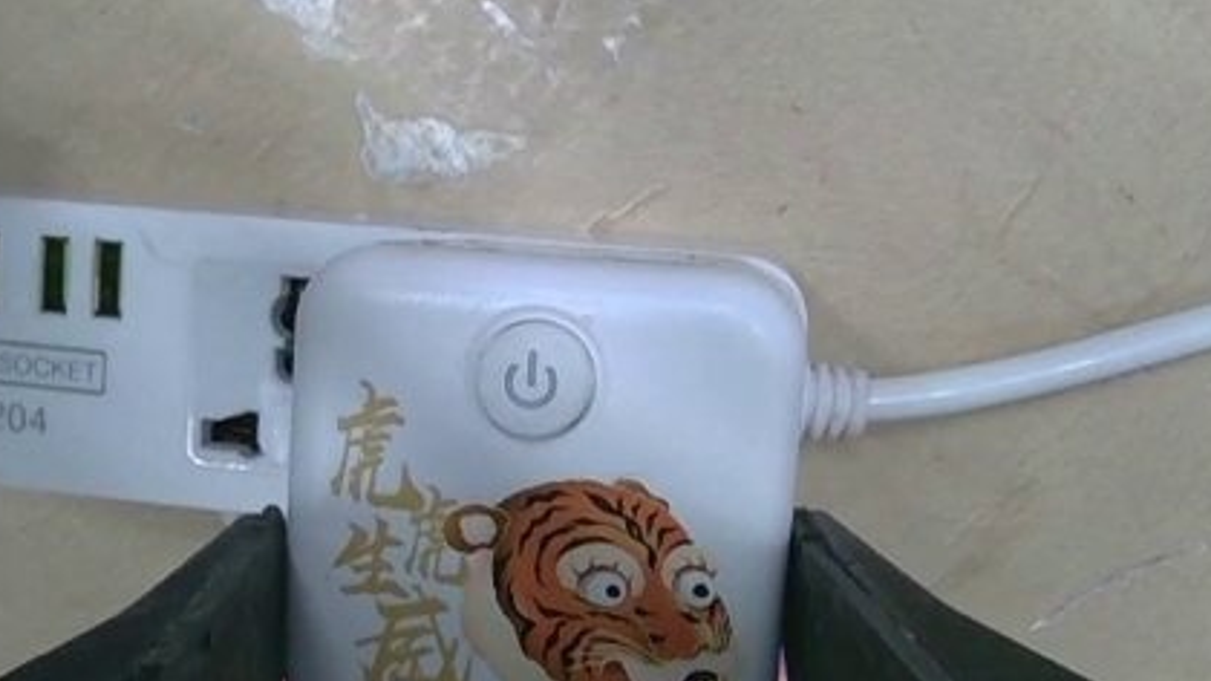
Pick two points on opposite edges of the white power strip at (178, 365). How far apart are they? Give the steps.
Real size ~ 4.8 cm
Opposite edges: (168, 502), (190, 212)
Size in pixels = sqrt((190 - 168)**2 + (502 - 212)**2) = 291 px
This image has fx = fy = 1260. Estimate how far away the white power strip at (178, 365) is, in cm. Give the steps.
Depth = focal length * real size / size in pixels = 1260 * 4.8 / 291 = 20.8 cm
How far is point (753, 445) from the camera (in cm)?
13.2
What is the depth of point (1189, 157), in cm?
21.0
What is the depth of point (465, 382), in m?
0.134
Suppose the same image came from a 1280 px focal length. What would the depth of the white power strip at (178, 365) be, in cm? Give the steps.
Depth = focal length * real size / size in pixels = 1280 * 4.8 / 291 = 21.1 cm
